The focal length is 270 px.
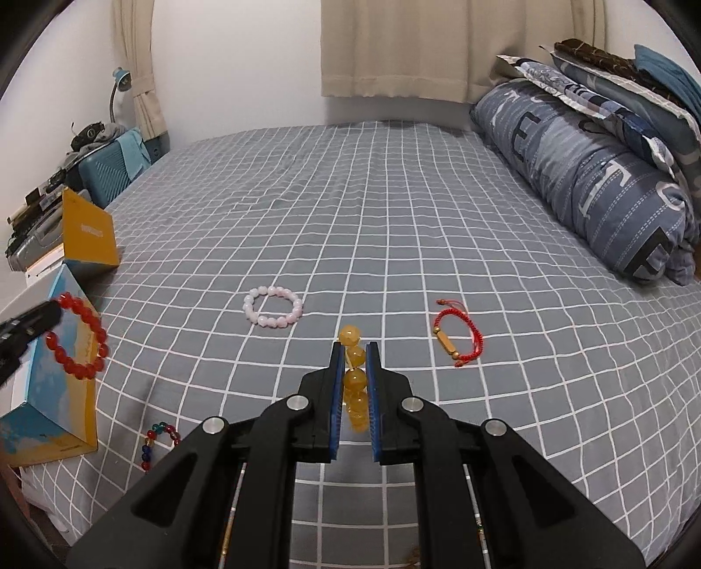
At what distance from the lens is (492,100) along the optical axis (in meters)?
0.69

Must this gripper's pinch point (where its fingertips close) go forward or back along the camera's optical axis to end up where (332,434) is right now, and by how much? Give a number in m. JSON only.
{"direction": "back", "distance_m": 0.064}

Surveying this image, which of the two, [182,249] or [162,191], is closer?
[182,249]

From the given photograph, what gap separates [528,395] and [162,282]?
52.0 centimetres

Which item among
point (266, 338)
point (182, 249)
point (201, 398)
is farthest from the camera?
point (182, 249)

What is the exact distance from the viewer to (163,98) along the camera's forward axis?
0.80 metres

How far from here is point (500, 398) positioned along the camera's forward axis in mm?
215

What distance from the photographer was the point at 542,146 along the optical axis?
19.07 inches

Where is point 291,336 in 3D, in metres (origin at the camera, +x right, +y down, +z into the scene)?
(-0.072, 0.055, 0.284)

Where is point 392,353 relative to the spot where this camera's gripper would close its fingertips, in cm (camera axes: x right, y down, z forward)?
(3.3, 3.2, 13.4)

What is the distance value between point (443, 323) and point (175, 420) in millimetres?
306

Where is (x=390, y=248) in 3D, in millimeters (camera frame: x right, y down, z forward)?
(50, -57, 415)

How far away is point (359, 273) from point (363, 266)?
1.7cm

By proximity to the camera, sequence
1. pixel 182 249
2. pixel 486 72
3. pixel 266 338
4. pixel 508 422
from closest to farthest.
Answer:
pixel 508 422, pixel 266 338, pixel 182 249, pixel 486 72

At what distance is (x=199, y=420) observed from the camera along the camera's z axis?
201 millimetres

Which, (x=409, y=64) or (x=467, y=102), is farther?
(x=467, y=102)

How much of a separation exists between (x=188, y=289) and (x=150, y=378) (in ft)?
0.50

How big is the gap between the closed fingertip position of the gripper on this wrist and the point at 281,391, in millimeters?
140

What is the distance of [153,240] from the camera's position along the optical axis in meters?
0.47

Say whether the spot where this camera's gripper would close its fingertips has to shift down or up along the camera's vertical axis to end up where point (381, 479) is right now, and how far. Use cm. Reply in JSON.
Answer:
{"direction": "down", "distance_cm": 11.7}

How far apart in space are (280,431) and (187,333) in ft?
0.96

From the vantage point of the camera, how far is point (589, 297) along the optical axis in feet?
0.96

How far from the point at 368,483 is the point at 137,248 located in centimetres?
62.0

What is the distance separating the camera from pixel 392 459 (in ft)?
0.20

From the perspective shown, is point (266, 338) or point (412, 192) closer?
point (266, 338)

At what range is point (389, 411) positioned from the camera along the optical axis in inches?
2.84

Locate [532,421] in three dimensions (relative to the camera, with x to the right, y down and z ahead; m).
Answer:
(0.165, 0.129, 0.192)
